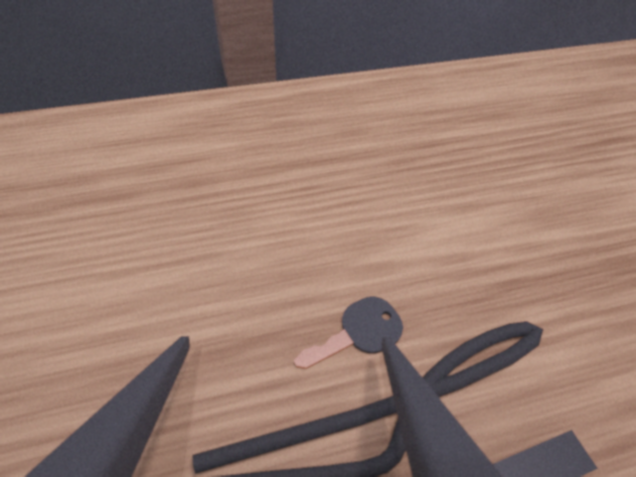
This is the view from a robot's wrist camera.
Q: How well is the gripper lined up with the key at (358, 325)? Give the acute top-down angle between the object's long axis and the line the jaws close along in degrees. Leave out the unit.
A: 29
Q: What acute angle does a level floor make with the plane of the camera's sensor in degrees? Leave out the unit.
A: 38
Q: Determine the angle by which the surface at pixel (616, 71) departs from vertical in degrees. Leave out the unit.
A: 90
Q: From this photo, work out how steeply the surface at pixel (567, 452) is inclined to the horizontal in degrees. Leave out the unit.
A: 0
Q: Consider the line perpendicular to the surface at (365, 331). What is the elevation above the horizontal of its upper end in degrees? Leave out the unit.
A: 90
